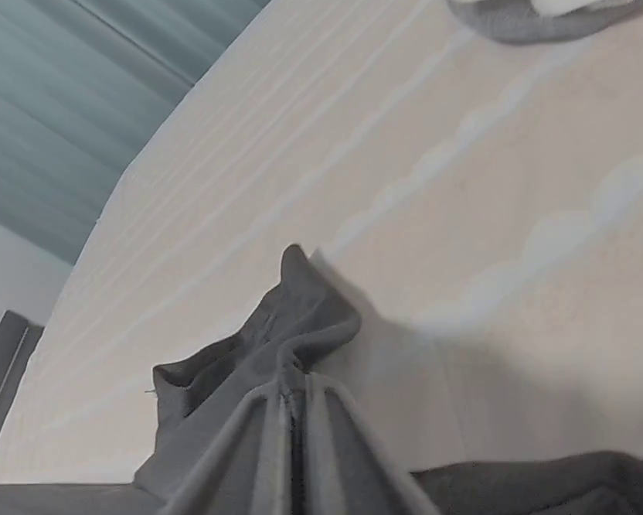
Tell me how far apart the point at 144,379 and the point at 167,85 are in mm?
1406

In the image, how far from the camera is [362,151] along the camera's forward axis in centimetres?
24.8

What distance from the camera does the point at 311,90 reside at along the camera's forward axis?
0.36 m

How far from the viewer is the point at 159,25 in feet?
4.00

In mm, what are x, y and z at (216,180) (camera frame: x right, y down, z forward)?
(-120, -86, 443)

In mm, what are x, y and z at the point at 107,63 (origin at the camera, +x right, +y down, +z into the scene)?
(-845, -740, 1311)

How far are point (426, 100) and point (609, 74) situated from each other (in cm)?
10.5

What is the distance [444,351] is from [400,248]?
0.06 meters

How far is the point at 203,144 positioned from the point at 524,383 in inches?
22.11

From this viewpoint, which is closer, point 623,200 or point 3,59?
point 623,200

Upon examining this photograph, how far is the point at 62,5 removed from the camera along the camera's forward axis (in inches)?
43.76

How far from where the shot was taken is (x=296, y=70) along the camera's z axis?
0.42 meters

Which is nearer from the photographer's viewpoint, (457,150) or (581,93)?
(581,93)

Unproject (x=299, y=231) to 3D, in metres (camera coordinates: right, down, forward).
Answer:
(-0.014, -0.016, 0.260)

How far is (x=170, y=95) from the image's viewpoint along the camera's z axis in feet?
4.74

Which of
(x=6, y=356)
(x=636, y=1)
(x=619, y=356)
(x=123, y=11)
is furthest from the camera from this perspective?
(x=6, y=356)

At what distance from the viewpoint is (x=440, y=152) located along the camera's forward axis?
19.4 cm

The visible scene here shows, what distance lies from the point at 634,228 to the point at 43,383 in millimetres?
869

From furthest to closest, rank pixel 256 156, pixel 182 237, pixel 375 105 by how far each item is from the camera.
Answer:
pixel 182 237 > pixel 256 156 > pixel 375 105

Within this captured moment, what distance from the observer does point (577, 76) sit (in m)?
0.15

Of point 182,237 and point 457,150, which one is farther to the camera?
point 182,237

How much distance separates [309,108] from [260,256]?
0.486 feet

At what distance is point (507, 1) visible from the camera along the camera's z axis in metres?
0.17
